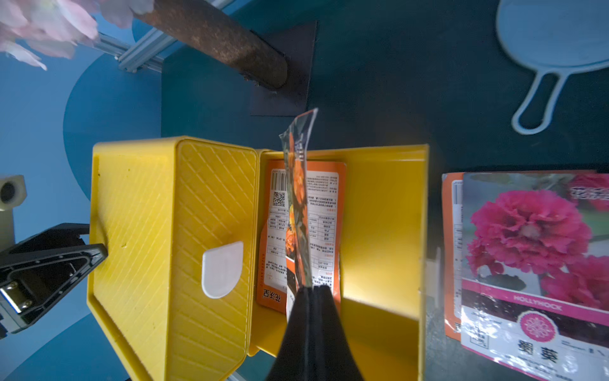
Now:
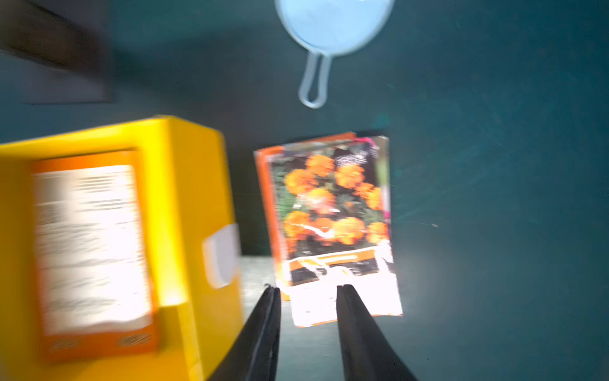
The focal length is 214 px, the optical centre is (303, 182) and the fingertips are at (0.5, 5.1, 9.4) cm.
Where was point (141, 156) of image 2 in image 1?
[346, 167]
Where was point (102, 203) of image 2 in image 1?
[314, 199]
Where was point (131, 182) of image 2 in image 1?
[335, 187]
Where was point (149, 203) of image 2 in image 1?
[348, 208]
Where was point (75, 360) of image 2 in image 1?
[274, 309]
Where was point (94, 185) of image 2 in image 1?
[311, 184]
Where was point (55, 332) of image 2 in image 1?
[269, 284]
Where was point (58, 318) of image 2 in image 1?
[273, 275]
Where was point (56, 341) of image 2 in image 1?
[268, 290]
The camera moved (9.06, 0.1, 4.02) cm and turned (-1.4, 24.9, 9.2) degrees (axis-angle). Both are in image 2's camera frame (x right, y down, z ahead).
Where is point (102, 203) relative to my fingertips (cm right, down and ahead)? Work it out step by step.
Match in image 1: (314, 199)
Lens distortion: small
Corrected for the turn = (314, 199) rotated by (1.4, -24.9, -9.2) degrees = (220, 201)
Parallax in x = 220 − 102 = 118 px
Pixels from centre = 220 − 303 = -83 px
Depth = (focal length × move right − pixels from centre × move ahead) / parallax = (214 × 9.06 − (-83) × 4.02) / 118 = (1938.84 − (-333.66)) / 118 = 2272.5 / 118 = 19.3 cm
Right of the camera ≈ -18.3 cm
Down from the camera ≈ 1.8 cm
Offset = (right, down, depth) − fingertips = (-18.3, 1.8, 19.3) − (0.5, 5.1, 9.4) = (-18.8, -3.3, 9.9) cm
Would the fingertips close on that exact spot? no
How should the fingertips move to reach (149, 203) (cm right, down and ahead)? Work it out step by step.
Match in image 1: (348, 208)
Lens distortion: small
Corrected for the turn = (348, 208) rotated by (1.4, -24.9, -9.2) degrees = (257, 203)
Parallax in x = 257 − 149 = 108 px
Pixels from centre = 257 − 303 = -46 px
Depth = (focal length × move right − pixels from centre × move ahead) / parallax = (214 × 9.06 − (-46) × 4.02) / 108 = (1938.84 − (-184.92)) / 108 = 2123.76 / 108 = 19.7 cm
Right of the camera ≈ -14.3 cm
Down from the camera ≈ 1.8 cm
Offset = (right, down, depth) − fingertips = (-14.3, 1.8, 19.7) − (0.5, 5.1, 9.4) = (-14.8, -3.3, 10.3) cm
Would the fingertips close on that exact spot? no
